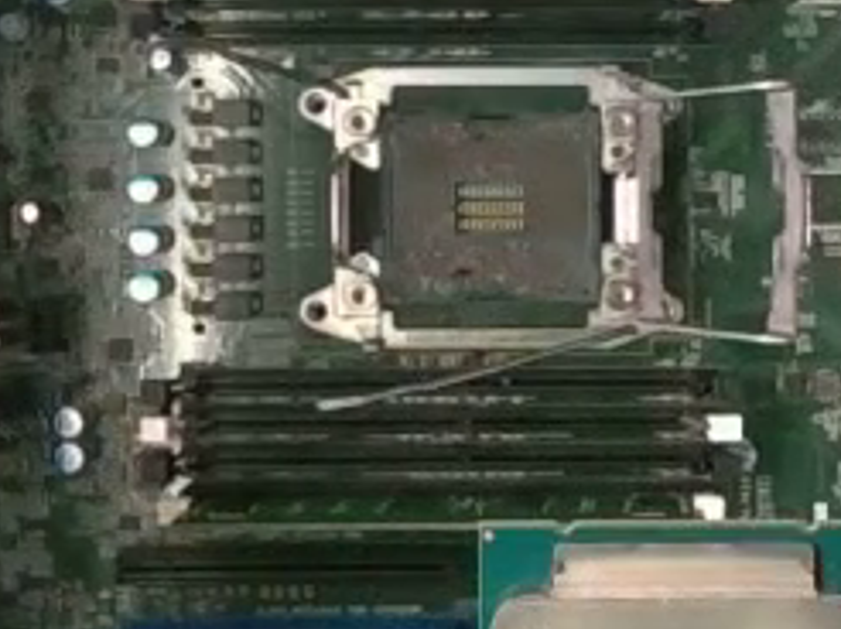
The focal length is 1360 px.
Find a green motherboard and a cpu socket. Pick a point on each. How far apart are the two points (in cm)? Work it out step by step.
Green motherboard: pixel (251, 360), depth ≈ 36.9 cm
Cpu socket: pixel (494, 189), depth ≈ 36.7 cm
Difference in the image plane ≈ 8.1 cm
Depth difference = 36.9 − 36.7 = 0.2 cm
Straight-line distance = √(difference in the image plane² + depth difference²) = √(8.1² + 0.2²) = 8.1 cm
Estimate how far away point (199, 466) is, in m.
0.364
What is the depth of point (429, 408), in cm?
36.8
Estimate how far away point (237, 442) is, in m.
0.366
